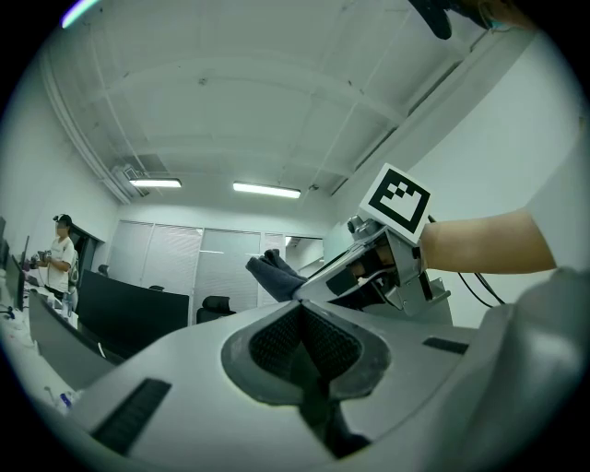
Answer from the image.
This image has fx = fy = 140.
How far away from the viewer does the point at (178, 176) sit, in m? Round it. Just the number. 2.7
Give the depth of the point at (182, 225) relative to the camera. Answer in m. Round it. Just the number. 2.4
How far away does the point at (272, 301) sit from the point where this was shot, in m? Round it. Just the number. 2.4
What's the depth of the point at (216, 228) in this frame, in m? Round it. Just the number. 2.6
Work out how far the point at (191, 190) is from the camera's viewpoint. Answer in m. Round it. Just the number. 2.7
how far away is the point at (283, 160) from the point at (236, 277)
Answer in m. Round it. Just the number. 2.4
